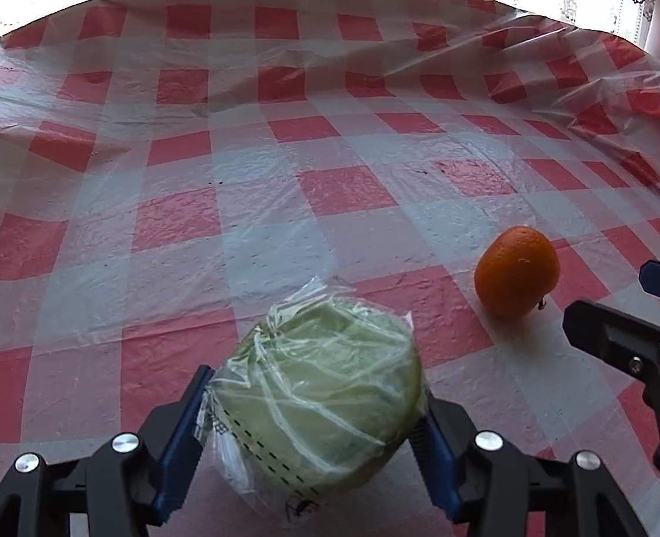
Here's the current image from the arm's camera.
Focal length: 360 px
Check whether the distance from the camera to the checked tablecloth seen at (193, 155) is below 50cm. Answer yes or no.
Yes.
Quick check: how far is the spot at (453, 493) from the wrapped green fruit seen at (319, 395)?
~4.2cm.
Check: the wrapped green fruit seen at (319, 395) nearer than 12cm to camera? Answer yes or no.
Yes.
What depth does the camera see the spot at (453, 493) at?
~6.0cm.
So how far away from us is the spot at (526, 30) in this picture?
~42.7cm.
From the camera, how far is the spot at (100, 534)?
~3.9cm.
